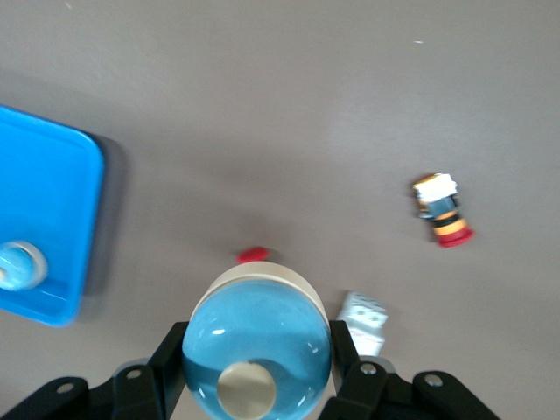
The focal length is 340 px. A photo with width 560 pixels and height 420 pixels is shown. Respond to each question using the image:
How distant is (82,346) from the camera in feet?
1.59

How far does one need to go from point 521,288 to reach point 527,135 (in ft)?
0.57

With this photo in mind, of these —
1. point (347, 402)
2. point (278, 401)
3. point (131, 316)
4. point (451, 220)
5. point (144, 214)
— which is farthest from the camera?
point (131, 316)

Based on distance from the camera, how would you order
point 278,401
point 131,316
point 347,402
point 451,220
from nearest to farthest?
point 347,402 → point 278,401 → point 451,220 → point 131,316

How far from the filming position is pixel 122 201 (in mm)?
433

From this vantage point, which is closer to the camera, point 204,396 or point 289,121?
point 204,396

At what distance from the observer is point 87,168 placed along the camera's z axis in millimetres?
426

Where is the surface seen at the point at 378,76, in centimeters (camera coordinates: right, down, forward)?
(10.5, -14.7, 36.7)

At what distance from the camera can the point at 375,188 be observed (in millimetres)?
389

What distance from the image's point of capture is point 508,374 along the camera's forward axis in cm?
40.8

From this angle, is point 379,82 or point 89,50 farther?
point 89,50

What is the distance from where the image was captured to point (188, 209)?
1.390 ft

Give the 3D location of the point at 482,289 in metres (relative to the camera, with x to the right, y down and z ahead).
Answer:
(0.235, 0.091, 0.394)

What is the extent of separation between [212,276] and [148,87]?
24.3cm

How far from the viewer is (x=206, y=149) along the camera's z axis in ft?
1.33

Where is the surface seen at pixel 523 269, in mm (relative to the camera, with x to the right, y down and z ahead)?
(277, 66, 384)

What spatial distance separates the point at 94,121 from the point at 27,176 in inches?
4.87

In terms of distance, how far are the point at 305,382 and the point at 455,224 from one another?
0.30 meters

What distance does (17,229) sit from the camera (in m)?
0.46

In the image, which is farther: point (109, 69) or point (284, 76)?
point (109, 69)

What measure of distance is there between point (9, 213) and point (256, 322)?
0.50 metres

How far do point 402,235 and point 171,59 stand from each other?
1.117ft

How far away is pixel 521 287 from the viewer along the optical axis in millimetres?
388
